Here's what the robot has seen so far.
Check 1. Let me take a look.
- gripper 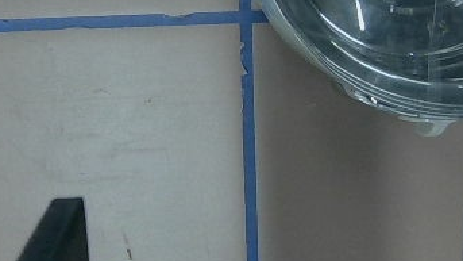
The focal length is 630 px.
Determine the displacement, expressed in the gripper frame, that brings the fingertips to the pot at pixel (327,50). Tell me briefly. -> The pot at pixel (327,50) is 3.9cm right, 0.3cm up and 20.6cm forward.
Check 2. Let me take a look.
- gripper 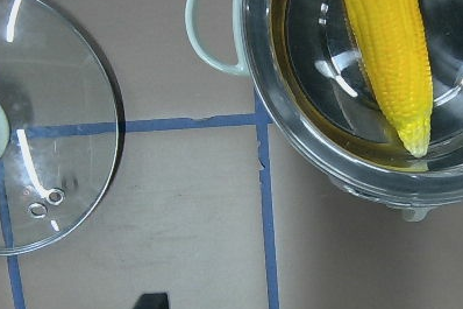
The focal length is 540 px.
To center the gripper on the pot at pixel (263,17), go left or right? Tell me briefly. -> Easy: left.
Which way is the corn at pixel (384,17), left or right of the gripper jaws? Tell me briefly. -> right
